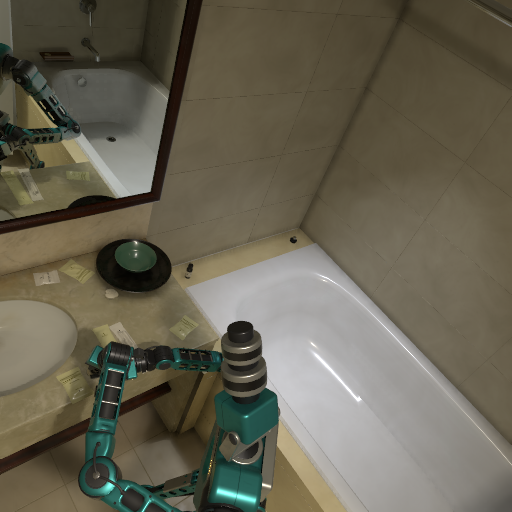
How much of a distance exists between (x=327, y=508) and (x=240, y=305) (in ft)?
3.130

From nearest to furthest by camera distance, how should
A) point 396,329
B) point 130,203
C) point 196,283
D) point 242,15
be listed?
point 242,15
point 130,203
point 196,283
point 396,329

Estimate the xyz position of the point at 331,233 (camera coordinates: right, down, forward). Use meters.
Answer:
(0.417, -0.124, 2.702)

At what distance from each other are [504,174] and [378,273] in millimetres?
806

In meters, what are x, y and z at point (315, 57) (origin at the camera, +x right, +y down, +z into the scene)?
(0.236, -0.788, 1.941)

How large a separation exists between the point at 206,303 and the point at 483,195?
1274 millimetres

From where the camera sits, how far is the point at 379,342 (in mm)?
2520

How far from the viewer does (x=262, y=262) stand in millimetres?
2561

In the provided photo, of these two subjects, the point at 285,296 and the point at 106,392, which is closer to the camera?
the point at 106,392

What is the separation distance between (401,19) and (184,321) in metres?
1.554

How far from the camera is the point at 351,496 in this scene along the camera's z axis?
1.803 m

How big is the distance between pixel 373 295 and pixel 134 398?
1.305 m

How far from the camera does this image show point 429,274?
7.523 feet

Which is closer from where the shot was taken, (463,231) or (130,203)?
(130,203)

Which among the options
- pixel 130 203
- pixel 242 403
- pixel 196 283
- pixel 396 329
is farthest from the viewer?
pixel 396 329

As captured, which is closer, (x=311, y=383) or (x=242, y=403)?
(x=242, y=403)

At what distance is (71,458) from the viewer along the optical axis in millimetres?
2137

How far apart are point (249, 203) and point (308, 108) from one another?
1.737 feet

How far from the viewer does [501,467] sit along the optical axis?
2155mm

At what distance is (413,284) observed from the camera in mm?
2375

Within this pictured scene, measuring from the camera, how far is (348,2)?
6.032ft

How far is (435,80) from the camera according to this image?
2.034 m

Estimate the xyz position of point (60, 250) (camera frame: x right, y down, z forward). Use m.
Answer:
(-0.730, -0.021, 1.828)
